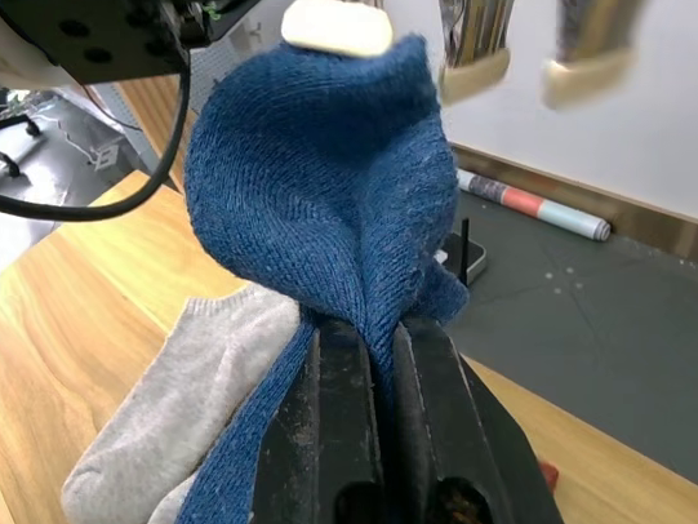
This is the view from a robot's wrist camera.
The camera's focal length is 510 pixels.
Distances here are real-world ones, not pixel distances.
<question>How far are the spot at (355, 351) and the spot at (208, 405) from each other? Roughly is fine.</question>
<answer>Roughly 10 inches</answer>
<question>depth from camera for the spot at (622, 7)
Roughly is fine.</question>
<answer>Roughly 4 inches</answer>
<question>Depth reading at the spot at (208, 405)? Roughly is fine.</question>
<answer>Roughly 12 inches</answer>
<question>Please report the distance between the lens and the spot at (355, 351). Roughly is fine.</question>
<answer>Roughly 3 inches</answer>
<question>how far the spot at (258, 198) from the spot at (539, 192)
Roughly is fine.</question>
<answer>Roughly 47 inches</answer>
<question>What is the depth value of the spot at (258, 198)? Roughly is fine.</question>
<answer>Roughly 4 inches</answer>
<question>Guess how far the spot at (539, 192) is from the lens. Roughly is fine.</question>
<answer>Roughly 47 inches</answer>
<question>If you measured from the camera, would the spot at (101, 398) or the spot at (34, 84) be closer?</question>
<answer>The spot at (34, 84)</answer>
